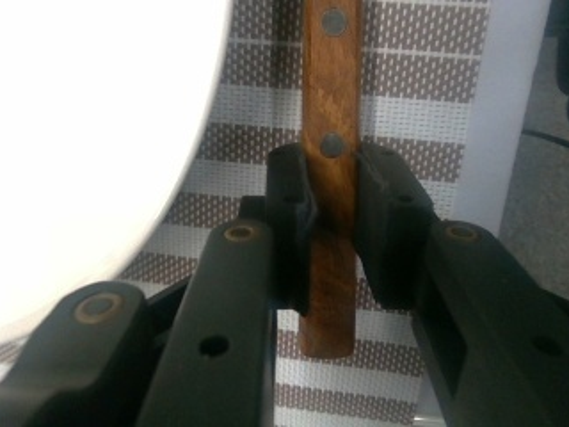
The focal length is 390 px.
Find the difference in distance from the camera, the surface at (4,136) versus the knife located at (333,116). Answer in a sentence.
With the knife located at (333,116) set to zero depth, the surface at (4,136) sits at 2.3 cm.
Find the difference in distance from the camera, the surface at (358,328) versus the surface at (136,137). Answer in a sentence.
With the surface at (136,137) set to zero depth, the surface at (358,328) sits at 2.6 cm.
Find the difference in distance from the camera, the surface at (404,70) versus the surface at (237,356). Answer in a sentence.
With the surface at (237,356) set to zero depth, the surface at (404,70) sits at 5.3 cm.
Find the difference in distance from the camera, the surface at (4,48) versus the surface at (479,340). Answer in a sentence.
With the surface at (479,340) set to zero depth, the surface at (4,48) sits at 5.6 cm.
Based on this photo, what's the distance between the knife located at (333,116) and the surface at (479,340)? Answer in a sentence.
A straight line from the knife located at (333,116) to the surface at (479,340) would be 6.2 cm long.
